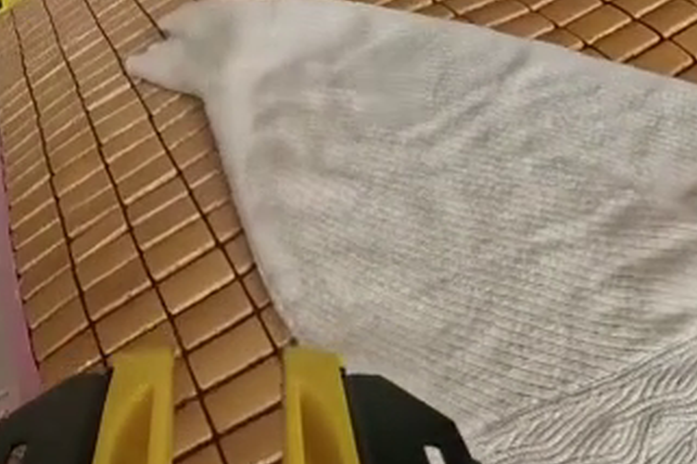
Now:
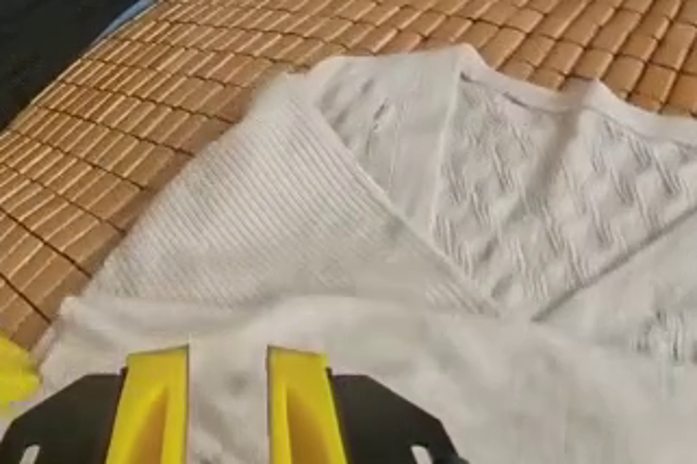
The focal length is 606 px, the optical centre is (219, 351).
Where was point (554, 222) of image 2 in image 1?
out of view
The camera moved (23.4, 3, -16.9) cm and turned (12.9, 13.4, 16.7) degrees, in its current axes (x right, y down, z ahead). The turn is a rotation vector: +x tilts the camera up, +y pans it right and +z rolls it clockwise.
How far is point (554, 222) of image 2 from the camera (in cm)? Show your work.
In image 1: out of view, so can't triangulate
Estimated depth ≈ 29.1 cm
